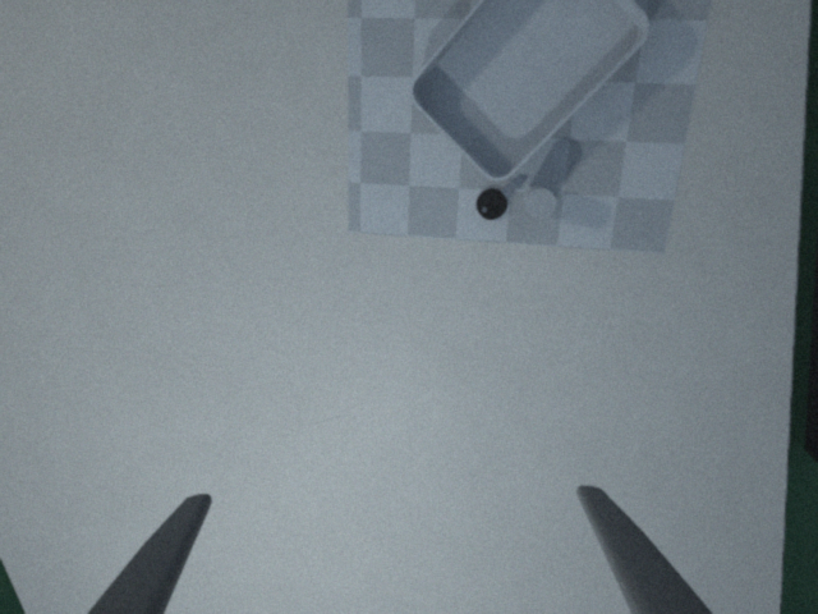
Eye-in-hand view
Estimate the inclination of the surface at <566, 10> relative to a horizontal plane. About 0 deg.
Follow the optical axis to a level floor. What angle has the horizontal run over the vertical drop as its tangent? About 21 deg.
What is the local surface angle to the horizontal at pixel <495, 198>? About 0 deg.
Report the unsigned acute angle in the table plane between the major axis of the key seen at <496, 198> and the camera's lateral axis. About 59 deg.
